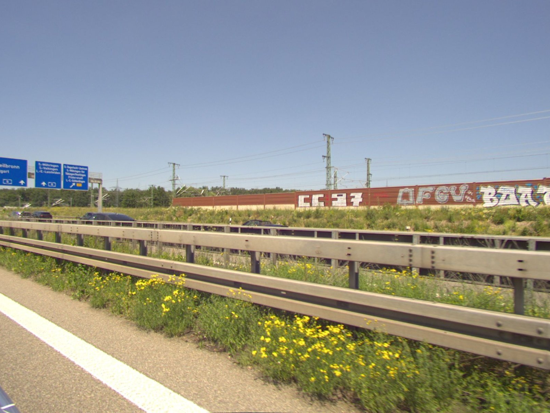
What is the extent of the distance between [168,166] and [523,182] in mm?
64815

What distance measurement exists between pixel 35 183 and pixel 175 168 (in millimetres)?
30087

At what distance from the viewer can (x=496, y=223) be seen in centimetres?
2932

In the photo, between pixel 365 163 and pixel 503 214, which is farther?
pixel 365 163

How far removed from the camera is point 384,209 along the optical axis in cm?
3699

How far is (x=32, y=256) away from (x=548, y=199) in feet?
118

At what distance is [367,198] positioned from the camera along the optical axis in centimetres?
3927

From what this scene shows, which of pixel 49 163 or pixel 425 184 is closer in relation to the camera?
pixel 425 184

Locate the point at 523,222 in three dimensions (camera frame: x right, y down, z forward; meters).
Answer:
(19.55, 1.24, 28.43)

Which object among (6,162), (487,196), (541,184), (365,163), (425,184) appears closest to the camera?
(541,184)

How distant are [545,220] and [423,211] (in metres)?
8.96

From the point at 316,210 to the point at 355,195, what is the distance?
4.88m

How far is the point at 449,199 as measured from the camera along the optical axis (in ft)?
113

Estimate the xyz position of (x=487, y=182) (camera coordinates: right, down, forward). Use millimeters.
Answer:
(19176, -2078, 32459)

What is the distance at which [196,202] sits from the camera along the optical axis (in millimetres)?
55829

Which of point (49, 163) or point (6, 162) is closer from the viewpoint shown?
point (6, 162)

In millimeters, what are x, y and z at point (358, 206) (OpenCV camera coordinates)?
(9477, 20, 39895)

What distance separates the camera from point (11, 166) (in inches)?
1951

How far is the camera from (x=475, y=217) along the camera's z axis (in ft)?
99.5

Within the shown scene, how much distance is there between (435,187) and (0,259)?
35082 millimetres

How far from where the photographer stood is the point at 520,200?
31.0 m

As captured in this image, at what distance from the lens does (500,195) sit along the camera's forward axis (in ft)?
104

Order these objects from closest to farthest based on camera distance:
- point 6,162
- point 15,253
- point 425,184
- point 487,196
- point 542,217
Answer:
point 15,253
point 542,217
point 487,196
point 425,184
point 6,162
